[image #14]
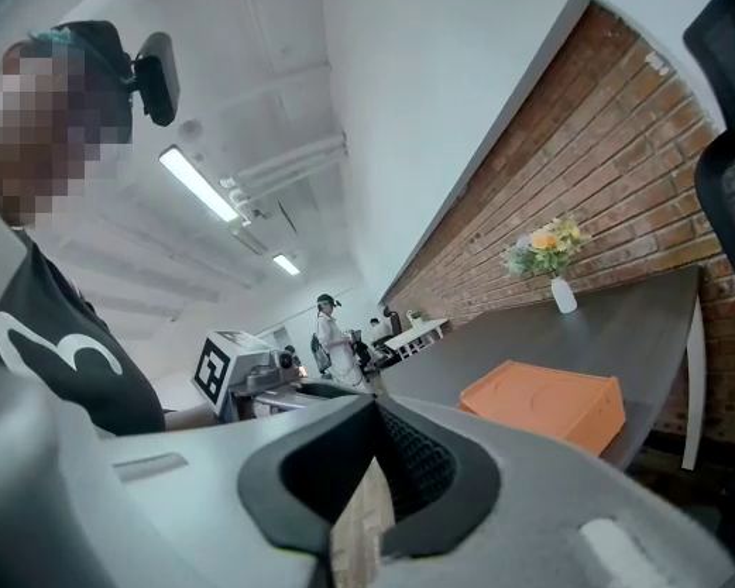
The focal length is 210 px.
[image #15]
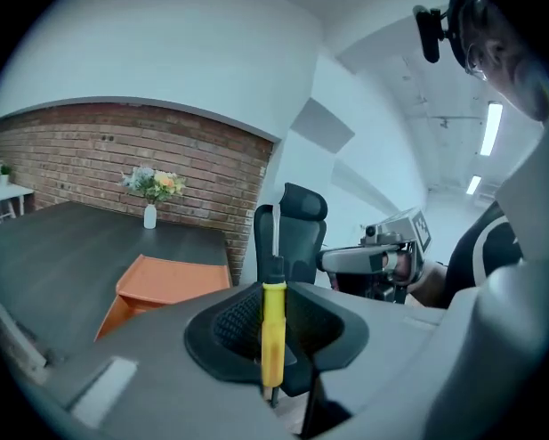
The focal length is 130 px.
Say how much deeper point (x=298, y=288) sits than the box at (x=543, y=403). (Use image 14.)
468 centimetres
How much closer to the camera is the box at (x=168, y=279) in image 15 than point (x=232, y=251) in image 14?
333 centimetres
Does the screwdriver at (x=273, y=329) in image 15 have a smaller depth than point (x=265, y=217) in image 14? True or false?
True
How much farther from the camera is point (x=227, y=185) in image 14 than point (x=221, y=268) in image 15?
131 centimetres
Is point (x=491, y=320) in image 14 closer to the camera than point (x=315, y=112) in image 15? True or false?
False
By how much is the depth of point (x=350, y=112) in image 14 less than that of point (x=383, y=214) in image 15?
44 centimetres
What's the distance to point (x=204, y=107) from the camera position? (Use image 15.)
52 centimetres
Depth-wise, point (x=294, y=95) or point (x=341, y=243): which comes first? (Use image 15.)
Point (x=294, y=95)
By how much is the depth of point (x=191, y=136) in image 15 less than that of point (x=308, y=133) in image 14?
126 centimetres
